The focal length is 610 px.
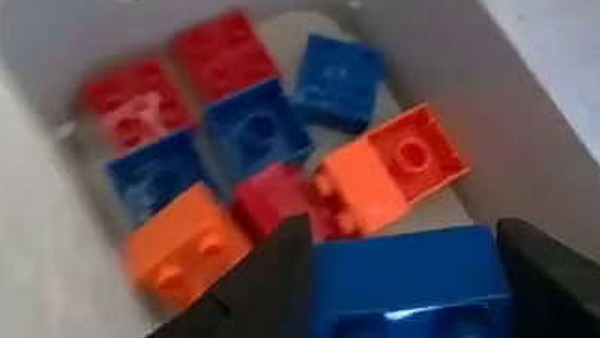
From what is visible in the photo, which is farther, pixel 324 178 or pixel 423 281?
pixel 324 178

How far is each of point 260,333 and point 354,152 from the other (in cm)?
15.2

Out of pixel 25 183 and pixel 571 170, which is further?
pixel 25 183

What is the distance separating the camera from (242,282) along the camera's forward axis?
81 millimetres

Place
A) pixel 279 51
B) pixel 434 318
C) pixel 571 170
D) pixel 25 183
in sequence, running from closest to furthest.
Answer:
pixel 434 318, pixel 571 170, pixel 25 183, pixel 279 51

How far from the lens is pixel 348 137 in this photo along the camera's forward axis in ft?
0.79

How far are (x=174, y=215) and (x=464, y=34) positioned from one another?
11.2 centimetres

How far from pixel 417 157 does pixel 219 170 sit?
0.07 meters

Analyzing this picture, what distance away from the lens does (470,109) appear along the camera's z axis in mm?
217

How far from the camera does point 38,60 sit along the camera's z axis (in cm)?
19.1

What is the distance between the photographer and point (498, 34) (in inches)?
7.32

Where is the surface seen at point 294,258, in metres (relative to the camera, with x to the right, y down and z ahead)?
(-0.001, 0.013, 0.088)

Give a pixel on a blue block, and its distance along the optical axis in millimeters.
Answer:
(406, 329), 91 millimeters

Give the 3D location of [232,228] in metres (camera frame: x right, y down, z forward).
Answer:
(-0.021, 0.019, 0.200)

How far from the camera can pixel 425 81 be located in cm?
23.4

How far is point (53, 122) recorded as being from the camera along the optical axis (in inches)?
8.45

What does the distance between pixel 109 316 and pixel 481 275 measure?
0.17m

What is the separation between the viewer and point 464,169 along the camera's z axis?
22.9 centimetres
